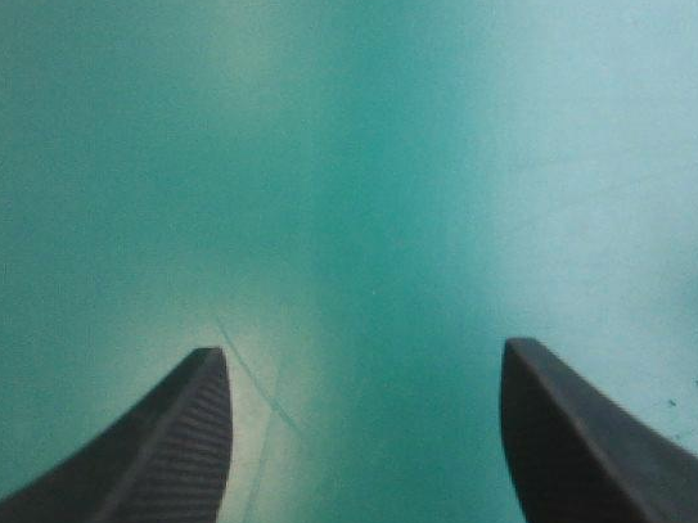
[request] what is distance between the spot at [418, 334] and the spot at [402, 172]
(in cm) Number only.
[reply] 7.3
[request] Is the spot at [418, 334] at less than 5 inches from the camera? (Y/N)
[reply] N
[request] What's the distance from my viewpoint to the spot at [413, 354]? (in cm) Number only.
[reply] 27.4
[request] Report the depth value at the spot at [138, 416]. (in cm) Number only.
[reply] 9.3
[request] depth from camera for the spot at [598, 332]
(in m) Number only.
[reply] 0.260
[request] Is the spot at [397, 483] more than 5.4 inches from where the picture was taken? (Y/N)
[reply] Y
